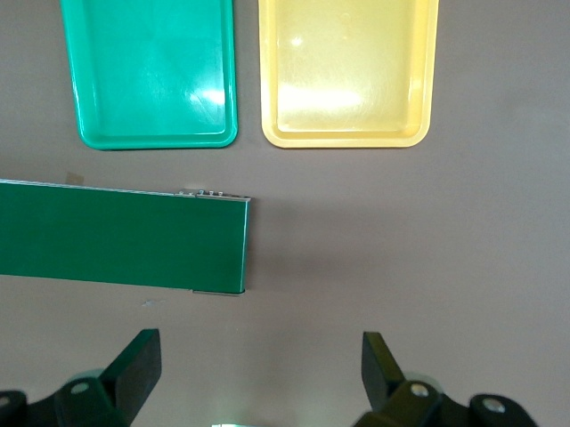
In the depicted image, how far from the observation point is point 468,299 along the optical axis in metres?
0.629

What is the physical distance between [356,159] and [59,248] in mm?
495

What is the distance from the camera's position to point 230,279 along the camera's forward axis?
0.547 metres

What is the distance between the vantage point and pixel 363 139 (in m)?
0.551

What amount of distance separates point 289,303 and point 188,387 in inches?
10.36

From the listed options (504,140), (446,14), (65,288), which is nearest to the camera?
(446,14)

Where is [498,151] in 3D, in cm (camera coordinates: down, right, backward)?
(-10.6, 35.4, -57.4)

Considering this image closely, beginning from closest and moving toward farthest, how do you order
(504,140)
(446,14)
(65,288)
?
(446,14), (504,140), (65,288)

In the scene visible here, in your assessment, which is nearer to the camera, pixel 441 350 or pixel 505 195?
pixel 505 195

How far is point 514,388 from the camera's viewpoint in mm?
668

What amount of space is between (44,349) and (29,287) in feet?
0.409

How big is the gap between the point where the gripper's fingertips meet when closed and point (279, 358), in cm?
53.2

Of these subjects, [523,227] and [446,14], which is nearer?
[446,14]

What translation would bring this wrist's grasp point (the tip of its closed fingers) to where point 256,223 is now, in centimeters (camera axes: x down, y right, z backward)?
(-4.5, -4.3, -43.4)

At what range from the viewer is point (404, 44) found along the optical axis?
0.538m

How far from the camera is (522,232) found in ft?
1.980

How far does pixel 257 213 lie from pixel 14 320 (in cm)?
49.8

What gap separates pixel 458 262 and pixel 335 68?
15.74 inches

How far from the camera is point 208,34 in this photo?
534 mm

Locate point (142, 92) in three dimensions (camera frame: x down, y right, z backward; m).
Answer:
(-0.198, -0.232, -0.552)

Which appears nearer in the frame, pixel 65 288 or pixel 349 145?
pixel 349 145

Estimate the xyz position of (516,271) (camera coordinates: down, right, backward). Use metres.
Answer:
(0.103, 0.414, -0.618)

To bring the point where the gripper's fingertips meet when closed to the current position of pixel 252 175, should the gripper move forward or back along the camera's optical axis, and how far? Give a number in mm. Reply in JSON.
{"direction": "forward", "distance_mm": 417}

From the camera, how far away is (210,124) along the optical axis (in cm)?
56.2

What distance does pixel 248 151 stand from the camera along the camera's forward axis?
57.2 centimetres

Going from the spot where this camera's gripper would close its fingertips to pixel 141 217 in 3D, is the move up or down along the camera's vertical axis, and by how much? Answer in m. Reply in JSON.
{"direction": "up", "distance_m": 0.056}

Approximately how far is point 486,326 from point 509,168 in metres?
0.294
